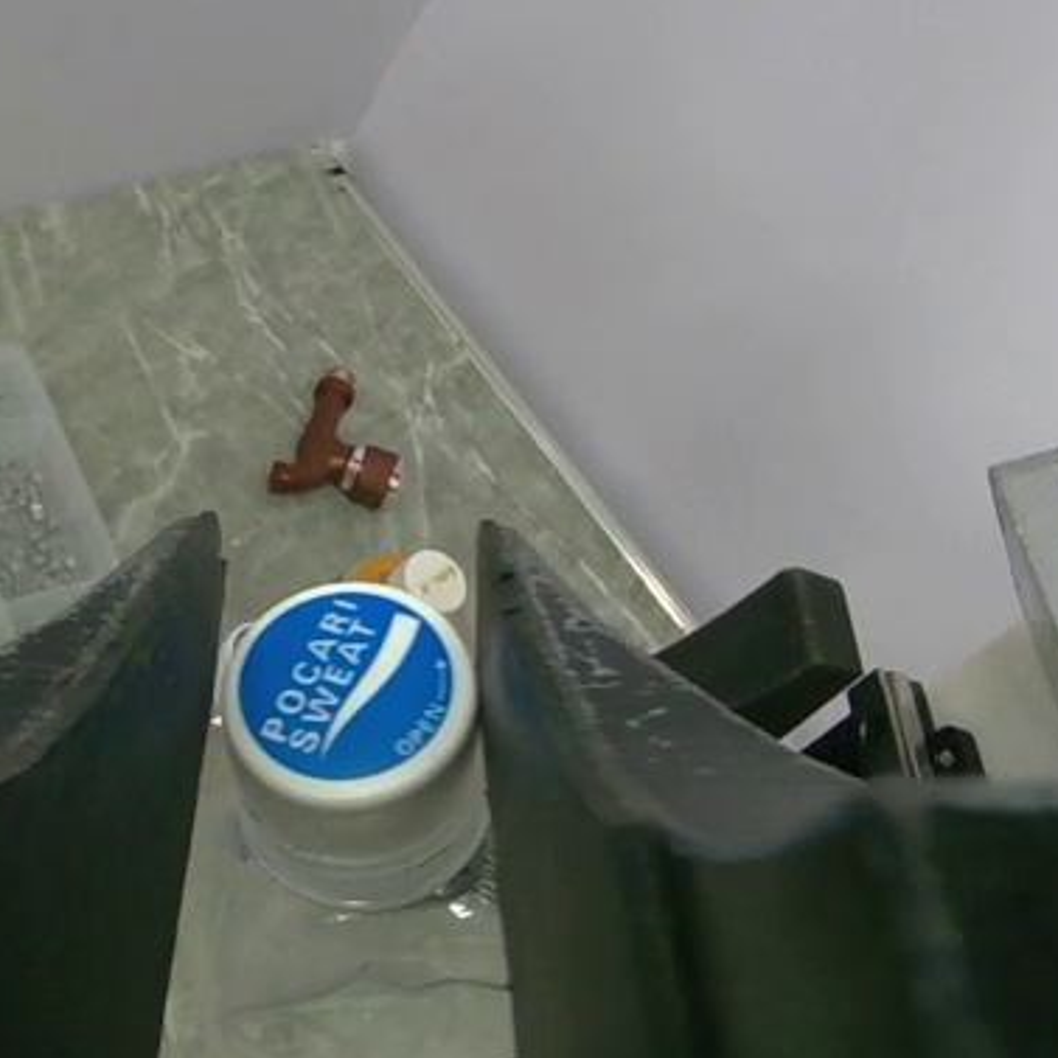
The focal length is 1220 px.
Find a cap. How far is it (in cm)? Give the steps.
Pixel: (355, 674)
Opposite edges: (349, 585), (349, 806)
Span in pixels = 806 − 585 = 221 px
Actual span ≈ 2.6 cm
Distance from the camera = focal length × actual span / span in pixels = 1220 × 2.6 / 221 = 14.4 cm
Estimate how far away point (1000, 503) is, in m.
0.166
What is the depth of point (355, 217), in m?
0.958
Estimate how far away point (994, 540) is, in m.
0.744
